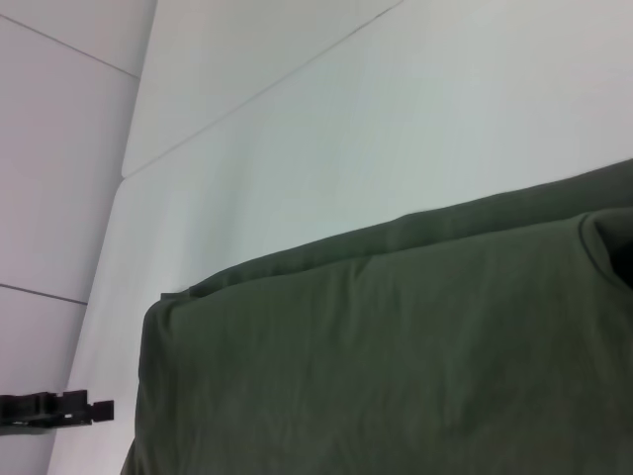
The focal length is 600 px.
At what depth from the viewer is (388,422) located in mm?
358

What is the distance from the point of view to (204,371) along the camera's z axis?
54.9 cm

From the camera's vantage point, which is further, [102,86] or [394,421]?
[102,86]

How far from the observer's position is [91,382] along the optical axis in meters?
0.80

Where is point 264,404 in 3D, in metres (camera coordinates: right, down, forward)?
(-0.045, 0.127, 0.464)

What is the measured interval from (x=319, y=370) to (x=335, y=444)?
5.2 cm

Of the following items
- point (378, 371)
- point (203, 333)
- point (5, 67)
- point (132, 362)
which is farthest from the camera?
point (5, 67)

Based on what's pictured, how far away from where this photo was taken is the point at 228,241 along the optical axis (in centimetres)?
59.8

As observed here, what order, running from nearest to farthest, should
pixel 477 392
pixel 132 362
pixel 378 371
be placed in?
pixel 477 392
pixel 378 371
pixel 132 362

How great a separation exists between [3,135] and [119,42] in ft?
0.82

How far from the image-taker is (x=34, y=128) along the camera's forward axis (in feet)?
2.98

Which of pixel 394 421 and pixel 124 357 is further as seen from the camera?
pixel 124 357

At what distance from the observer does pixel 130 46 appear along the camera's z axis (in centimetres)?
101.7

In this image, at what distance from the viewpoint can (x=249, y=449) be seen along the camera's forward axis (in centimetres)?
46.8

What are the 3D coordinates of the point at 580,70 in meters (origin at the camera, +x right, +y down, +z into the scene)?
(0.140, -0.092, 0.330)

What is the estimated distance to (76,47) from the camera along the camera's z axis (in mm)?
961

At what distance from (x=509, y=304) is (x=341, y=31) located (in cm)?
32.8

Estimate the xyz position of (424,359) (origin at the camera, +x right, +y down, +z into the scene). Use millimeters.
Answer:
(59, 70, 348)

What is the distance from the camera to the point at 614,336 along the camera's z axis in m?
0.27

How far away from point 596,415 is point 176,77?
2.485 ft

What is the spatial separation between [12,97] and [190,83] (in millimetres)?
288

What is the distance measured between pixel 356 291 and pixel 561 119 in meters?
0.17

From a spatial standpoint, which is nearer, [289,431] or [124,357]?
[289,431]
